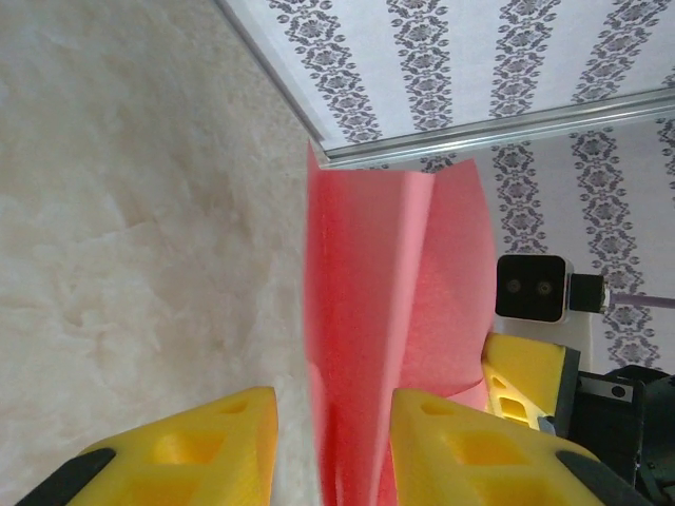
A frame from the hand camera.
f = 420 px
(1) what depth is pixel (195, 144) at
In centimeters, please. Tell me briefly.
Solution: Roughly 37.1 centimeters.
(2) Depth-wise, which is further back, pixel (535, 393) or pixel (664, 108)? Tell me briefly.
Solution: It would be pixel (664, 108).
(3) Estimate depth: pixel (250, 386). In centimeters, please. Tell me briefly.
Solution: Its depth is about 42.0 centimeters.
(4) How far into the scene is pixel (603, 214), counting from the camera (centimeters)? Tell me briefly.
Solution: Looks like 71.1 centimeters.
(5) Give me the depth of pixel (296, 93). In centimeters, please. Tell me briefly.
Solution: That's 66.0 centimeters.
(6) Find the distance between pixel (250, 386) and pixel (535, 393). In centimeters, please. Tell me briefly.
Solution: Roughly 30.8 centimeters in a straight line.
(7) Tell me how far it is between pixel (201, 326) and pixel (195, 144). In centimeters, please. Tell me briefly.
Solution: They're about 16.1 centimeters apart.
